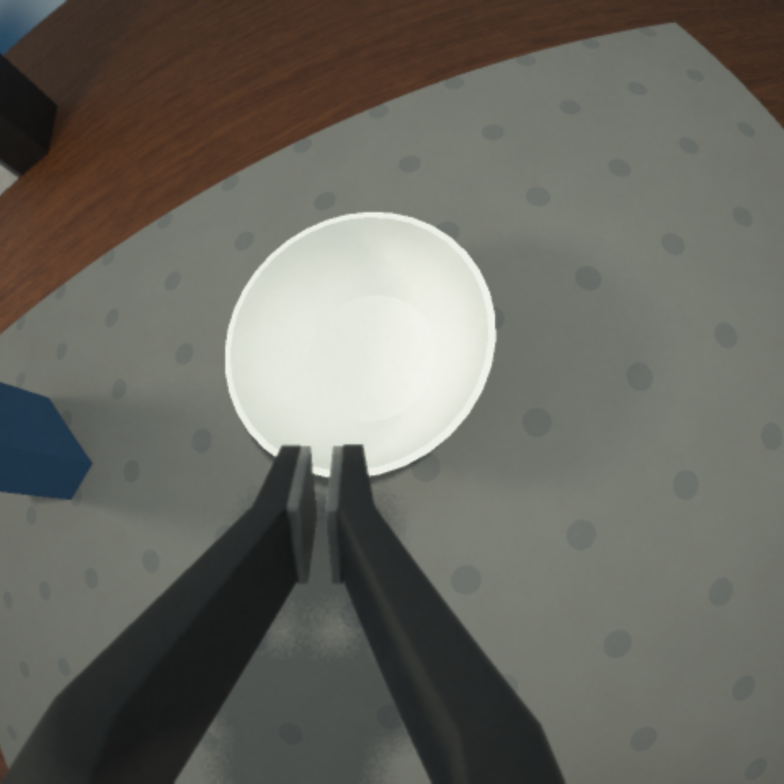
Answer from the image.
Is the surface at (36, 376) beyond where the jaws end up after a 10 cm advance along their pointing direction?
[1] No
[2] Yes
2
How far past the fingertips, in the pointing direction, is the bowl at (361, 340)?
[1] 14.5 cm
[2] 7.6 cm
1
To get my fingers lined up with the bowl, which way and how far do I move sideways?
Right by 0.7 cm.
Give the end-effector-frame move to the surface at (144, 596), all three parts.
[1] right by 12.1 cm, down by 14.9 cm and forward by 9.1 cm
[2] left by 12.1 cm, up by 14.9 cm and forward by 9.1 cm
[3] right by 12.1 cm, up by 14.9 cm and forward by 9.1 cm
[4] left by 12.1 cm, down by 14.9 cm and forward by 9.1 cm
4
